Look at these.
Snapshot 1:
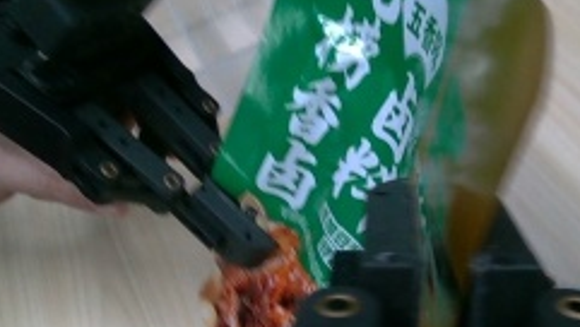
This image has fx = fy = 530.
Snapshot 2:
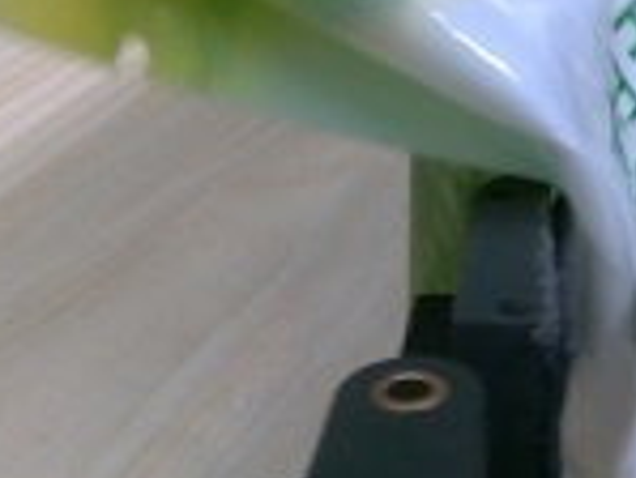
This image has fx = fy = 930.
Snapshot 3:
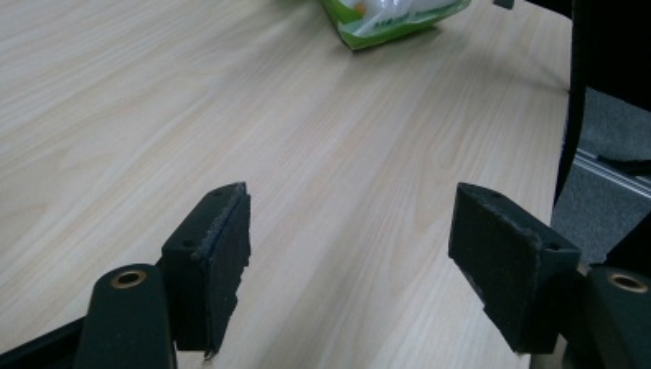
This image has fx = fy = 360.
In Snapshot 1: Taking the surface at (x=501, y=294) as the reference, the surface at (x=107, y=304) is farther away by 23 cm.
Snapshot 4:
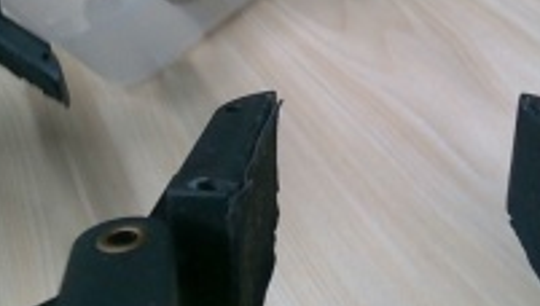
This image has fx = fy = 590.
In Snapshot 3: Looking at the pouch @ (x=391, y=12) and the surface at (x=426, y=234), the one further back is the pouch @ (x=391, y=12).
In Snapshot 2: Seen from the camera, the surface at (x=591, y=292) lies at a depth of 10 cm.
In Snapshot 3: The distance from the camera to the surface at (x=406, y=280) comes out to 18 cm.
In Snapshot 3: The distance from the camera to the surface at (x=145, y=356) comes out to 5 cm.
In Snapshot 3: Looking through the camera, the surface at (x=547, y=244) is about 7 cm away.
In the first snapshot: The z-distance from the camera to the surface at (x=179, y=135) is 23 cm.
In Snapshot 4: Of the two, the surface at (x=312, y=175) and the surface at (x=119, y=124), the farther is the surface at (x=119, y=124).
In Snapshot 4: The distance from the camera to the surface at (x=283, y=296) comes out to 23 cm.
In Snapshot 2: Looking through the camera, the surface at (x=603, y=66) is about 9 cm away.
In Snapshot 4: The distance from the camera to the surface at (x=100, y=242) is 7 cm.
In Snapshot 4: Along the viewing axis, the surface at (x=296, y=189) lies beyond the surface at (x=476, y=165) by 3 cm.
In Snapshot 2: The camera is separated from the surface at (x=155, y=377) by 20 cm.
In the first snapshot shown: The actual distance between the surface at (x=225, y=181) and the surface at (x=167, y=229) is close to 13 cm.
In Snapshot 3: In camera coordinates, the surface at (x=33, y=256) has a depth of 16 cm.
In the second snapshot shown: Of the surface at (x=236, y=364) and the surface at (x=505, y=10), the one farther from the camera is the surface at (x=236, y=364).
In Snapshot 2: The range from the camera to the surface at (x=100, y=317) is 21 cm.
